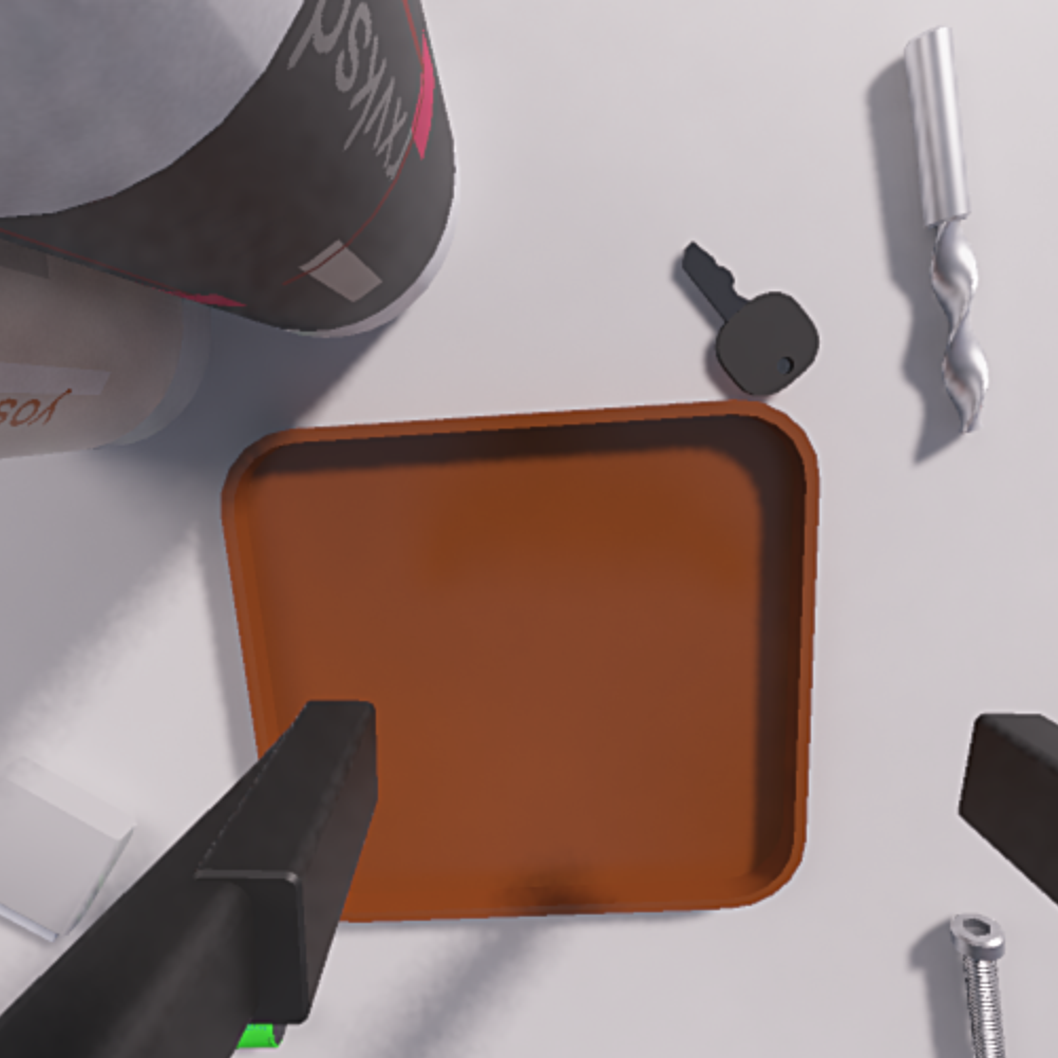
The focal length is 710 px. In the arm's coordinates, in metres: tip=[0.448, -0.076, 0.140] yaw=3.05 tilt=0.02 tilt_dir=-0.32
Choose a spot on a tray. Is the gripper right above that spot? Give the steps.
Tray: at (545, 647)
Going straight down, the gripper lands at: (612, 627)
Gap right in the image ≈ -0.017 m
Gap up in the image ≈ -0.006 m
Image right, in the arm's axes = (cos(yaw), sin(yaw)) = (cos(3.05), sin(3.05)) = (-0.996, 0.091)
Image up, in the arm's axes = (-sin(yaw), cos(yaw)) = (-0.091, -0.996)
Move = gap right × image right + gap up × image up = -0.017 × (-0.996, 0.091) + (-0.006) × (-0.091, -0.996) = (0.017, 0.004) m
Target = tip + move = (0.448, -0.076) + (0.017, 0.004) = (0.465, -0.072) m
Length of the move = √(0.017² + 0.004²) = 0.017 m
Lined up (within 0.02 m)? 0.017 < 0.02, so yes
